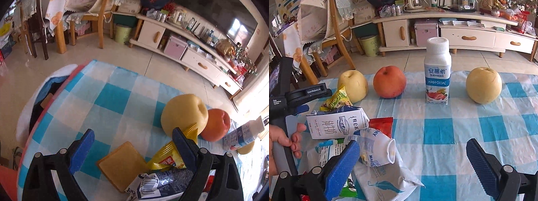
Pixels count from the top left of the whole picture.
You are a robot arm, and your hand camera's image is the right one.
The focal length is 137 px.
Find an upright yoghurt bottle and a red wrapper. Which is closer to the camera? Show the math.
Upright yoghurt bottle: at (437, 72), depth ≈ 23.6 cm
Red wrapper: at (381, 125), depth ≈ 27.1 cm
Comparison: 23.6 < 27.1
Closer to the camera: upright yoghurt bottle
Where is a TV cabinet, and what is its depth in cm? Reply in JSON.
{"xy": [457, 30], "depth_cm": 110.2}
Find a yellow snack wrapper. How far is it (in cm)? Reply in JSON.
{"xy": [337, 99], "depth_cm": 25.7}
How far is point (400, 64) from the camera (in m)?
1.295
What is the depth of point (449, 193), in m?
0.170
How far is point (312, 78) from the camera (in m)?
1.163
